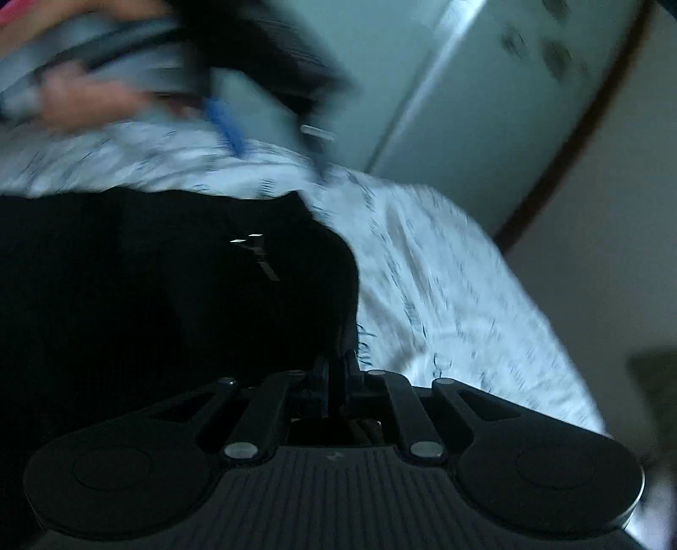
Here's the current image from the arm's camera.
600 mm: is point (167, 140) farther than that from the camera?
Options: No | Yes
No
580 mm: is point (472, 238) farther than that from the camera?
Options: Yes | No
No
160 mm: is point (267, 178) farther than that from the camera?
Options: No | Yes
Yes
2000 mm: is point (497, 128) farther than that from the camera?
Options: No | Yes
No
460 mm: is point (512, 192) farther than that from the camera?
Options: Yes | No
Yes
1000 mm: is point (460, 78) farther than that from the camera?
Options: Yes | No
No
